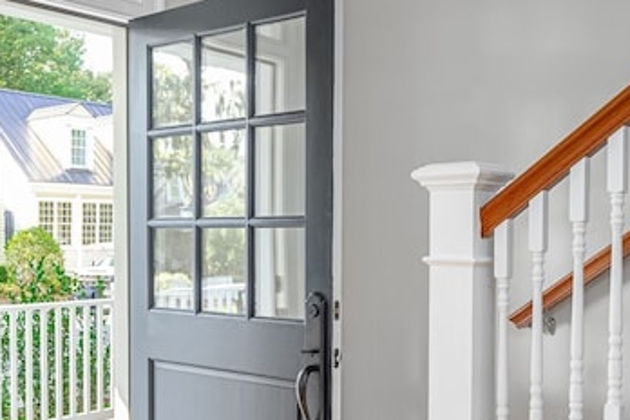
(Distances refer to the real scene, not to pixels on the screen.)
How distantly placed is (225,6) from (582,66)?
130 centimetres

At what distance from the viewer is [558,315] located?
3047 millimetres

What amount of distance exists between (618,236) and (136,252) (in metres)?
1.74

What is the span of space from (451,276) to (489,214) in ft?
0.59

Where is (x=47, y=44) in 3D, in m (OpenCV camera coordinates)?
(-3.92, -2.42, 12.19)

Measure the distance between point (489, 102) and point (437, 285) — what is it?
137 centimetres

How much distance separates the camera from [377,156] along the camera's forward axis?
3611mm

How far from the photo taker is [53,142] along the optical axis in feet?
38.2

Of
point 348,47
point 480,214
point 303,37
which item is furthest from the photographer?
point 348,47

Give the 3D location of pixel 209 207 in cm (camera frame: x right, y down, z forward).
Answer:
(-36, -1, 280)

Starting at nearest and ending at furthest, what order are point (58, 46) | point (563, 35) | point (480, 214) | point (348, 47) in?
point (480, 214), point (563, 35), point (348, 47), point (58, 46)

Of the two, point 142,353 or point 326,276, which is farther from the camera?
point 142,353

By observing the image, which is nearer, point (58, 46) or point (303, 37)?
point (303, 37)

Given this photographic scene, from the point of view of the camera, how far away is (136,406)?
9.77 feet

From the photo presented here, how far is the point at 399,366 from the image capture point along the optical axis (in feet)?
11.6

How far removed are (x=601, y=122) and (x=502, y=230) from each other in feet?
1.11

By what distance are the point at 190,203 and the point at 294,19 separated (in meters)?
0.71

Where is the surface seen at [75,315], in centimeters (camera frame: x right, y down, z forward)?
(-163, 72, 555)

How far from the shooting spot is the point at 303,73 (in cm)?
255

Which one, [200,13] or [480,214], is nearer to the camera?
[480,214]

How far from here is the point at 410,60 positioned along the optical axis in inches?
139

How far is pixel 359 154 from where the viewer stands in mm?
3674

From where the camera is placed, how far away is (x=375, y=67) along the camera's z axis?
3.64m
